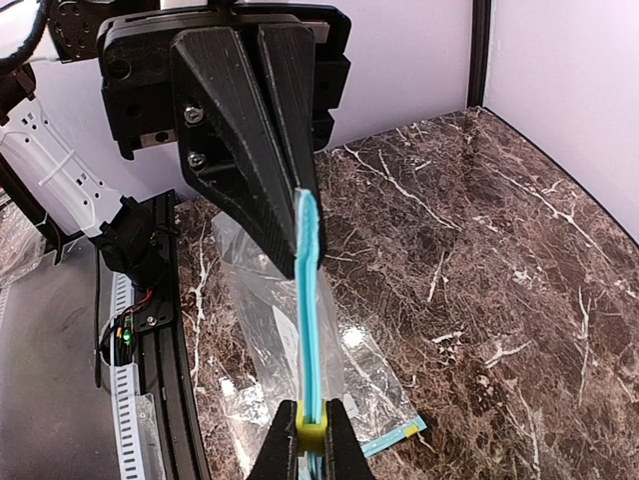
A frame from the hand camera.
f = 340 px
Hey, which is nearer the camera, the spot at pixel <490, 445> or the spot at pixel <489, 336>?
The spot at pixel <490, 445>.
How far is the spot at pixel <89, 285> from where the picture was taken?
20.8 inches.
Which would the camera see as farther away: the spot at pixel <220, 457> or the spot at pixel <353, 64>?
The spot at pixel <353, 64>.
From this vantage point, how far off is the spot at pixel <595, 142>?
17.1 inches.
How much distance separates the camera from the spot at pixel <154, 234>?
22.4 inches.
